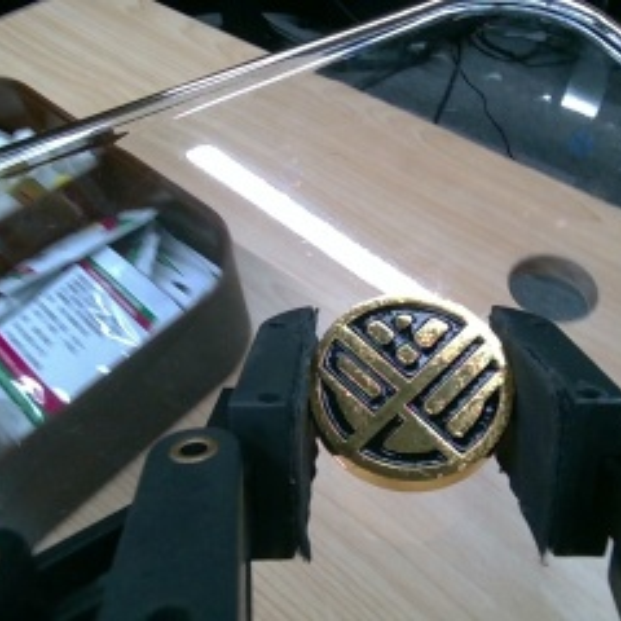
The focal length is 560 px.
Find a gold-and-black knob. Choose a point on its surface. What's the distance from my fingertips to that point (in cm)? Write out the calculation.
Where the fingertips would meet: at (398, 343), depth ≈ 11.2 cm
Gold-and-black knob: at (410, 392), depth ≈ 7.9 cm
Ahead = object depth - fingertip depth = 7.9 - 11.2 = -3.3 cm
Right of the fingertips ≈ -0.1 cm
Down from the fingertips ≈ 0.5 cm
Straight-line distance = √(ahead² + right² + down²) = √((-3.3)² + (-0.1)² + 0.5²) = 3.3 cm
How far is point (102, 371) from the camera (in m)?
0.212
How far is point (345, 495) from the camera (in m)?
0.247
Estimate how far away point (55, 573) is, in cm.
6.0
